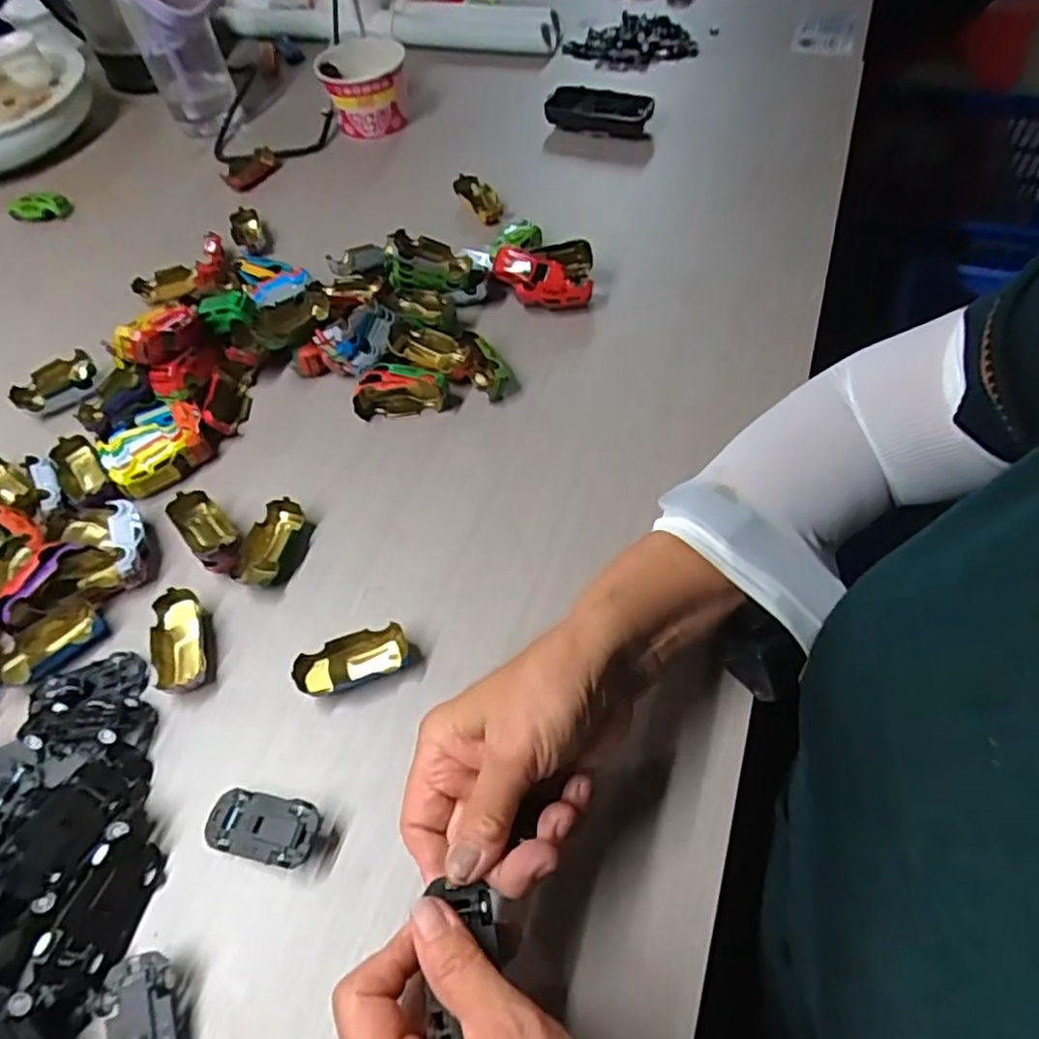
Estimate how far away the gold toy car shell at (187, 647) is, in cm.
41.0
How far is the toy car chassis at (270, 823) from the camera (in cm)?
34.6
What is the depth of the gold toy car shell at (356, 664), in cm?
39.4
